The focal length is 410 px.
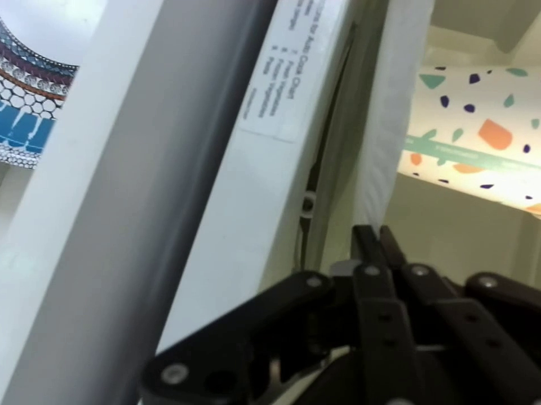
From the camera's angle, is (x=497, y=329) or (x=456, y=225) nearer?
(x=497, y=329)

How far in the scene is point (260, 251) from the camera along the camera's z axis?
153 mm

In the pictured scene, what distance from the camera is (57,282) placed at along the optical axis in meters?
0.12

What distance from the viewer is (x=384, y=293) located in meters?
0.11

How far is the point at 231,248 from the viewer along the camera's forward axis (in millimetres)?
155

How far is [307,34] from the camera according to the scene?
171mm

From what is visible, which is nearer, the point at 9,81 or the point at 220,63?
the point at 220,63

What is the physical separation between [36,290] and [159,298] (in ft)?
0.22

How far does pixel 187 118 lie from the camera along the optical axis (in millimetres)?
165

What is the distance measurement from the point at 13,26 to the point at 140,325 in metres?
0.48

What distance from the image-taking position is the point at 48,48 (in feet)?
1.65

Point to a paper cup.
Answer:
[499,135]

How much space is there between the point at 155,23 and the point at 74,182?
5.5 cm

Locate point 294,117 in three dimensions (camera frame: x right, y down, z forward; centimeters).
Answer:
(1.0, -3.4, 16.4)

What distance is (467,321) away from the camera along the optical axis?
92 millimetres

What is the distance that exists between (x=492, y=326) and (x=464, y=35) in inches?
14.71

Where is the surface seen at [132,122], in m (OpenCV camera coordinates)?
(-0.043, -0.025, 0.133)
